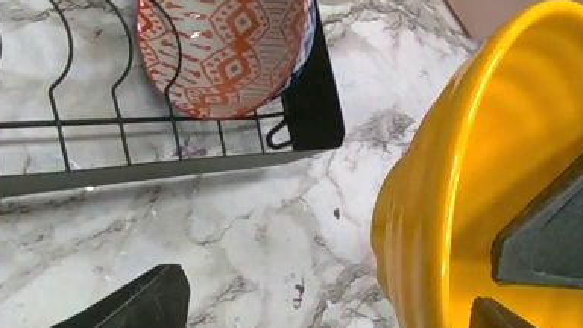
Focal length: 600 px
gripper pushed 10in where it points... still short of the dish rack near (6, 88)? Write 1 for yes and 0 for no.

0

How far should you strafe to line up with the dish rack? Round it. Tell me briefly.

7in to the left, approximately.

If the gripper moves 20in in the direction it points, is it still short of the red-patterned bowl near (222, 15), or not? Write 1 for yes and 0 for no.

0

How far is the red-patterned bowl displaced sideways from the gripper fingers? Round it. Tell me briefly.

From here, 3in to the left.

